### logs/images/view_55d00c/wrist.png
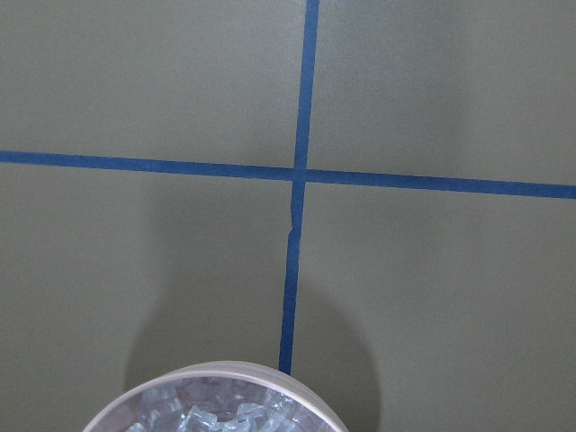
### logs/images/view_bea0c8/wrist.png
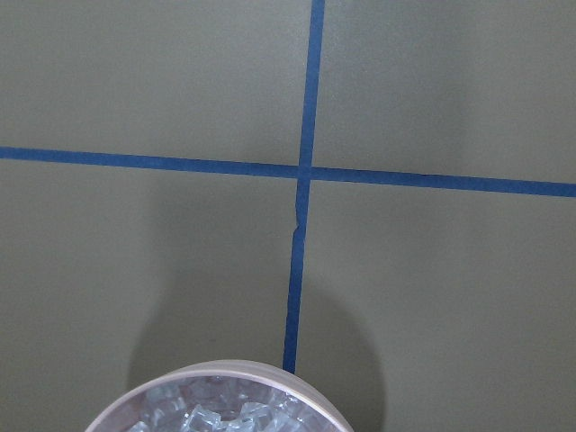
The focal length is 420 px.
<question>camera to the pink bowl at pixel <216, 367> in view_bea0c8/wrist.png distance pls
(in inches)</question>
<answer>Somewhere near 9.7 inches.</answer>
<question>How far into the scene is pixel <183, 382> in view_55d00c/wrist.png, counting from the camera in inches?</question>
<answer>11.2 inches, roughly.</answer>
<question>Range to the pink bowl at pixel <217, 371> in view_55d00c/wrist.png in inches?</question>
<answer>Somewhere near 9.4 inches.</answer>
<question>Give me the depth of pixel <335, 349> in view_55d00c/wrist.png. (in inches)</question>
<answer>That's 12.9 inches.</answer>
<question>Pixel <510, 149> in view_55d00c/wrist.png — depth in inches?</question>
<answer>Looks like 12.4 inches.</answer>
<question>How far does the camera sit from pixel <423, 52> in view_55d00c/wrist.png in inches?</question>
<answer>12.6 inches.</answer>
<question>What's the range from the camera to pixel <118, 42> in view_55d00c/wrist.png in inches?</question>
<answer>Looks like 13.5 inches.</answer>
